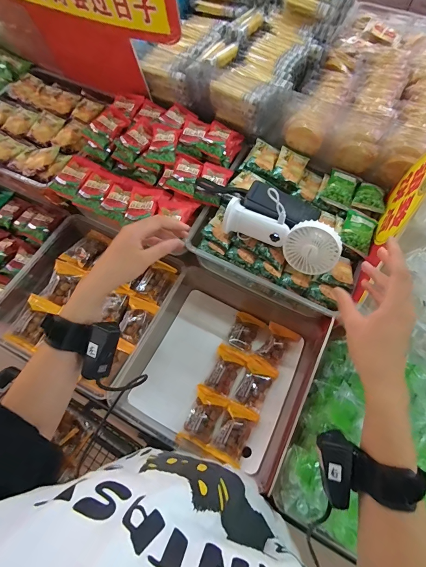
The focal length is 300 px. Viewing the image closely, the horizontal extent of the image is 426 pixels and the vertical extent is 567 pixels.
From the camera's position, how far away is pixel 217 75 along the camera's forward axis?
0.576 m

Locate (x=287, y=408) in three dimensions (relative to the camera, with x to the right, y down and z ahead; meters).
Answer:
(0.140, 0.235, 0.559)

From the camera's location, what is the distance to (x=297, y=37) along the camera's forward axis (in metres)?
0.643

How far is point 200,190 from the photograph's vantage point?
0.559 meters

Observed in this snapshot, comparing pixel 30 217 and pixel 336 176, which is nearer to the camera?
pixel 336 176

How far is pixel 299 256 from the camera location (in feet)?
1.595

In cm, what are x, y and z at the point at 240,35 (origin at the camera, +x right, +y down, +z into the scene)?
(5.7, -50.5, 60.9)

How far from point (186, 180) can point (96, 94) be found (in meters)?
0.367

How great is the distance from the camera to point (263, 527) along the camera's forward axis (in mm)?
329

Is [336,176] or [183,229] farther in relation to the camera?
[336,176]

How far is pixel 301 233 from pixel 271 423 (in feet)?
1.144

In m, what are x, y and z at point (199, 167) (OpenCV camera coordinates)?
(-0.027, -0.225, 0.578)

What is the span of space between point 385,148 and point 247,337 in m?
0.432

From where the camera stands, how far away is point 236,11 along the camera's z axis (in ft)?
2.134

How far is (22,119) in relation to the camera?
26.35 inches

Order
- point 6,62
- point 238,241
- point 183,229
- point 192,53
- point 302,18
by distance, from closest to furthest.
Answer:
point 183,229, point 238,241, point 192,53, point 302,18, point 6,62

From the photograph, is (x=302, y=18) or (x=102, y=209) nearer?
(x=102, y=209)

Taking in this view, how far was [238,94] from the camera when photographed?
555 millimetres

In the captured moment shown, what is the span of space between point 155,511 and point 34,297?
480 millimetres

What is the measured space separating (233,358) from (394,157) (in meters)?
0.469

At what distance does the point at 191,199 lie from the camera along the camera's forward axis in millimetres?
562

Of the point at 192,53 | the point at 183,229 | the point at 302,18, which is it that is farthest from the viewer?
the point at 302,18

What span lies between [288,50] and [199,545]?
31.84 inches
